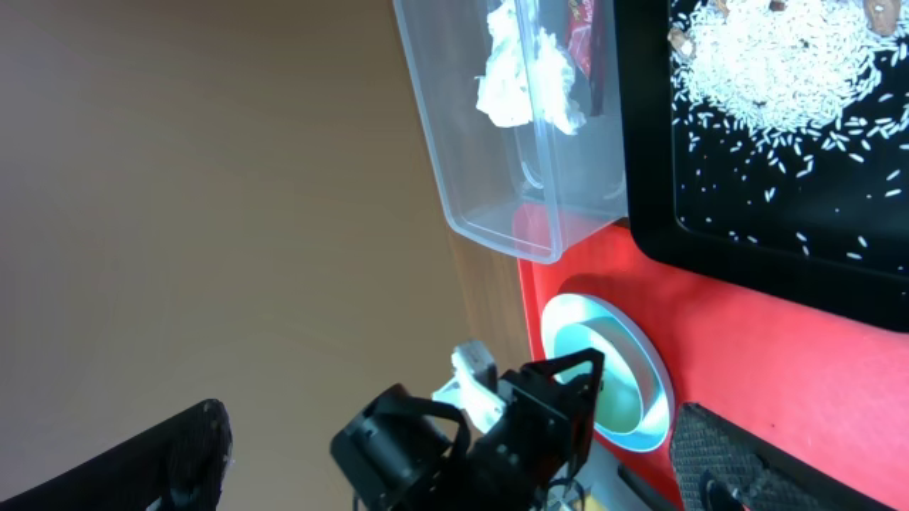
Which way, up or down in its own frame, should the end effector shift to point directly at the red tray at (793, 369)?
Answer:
Down.
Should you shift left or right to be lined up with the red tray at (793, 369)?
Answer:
Right.
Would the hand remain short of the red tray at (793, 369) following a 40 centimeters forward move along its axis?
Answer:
Nope.
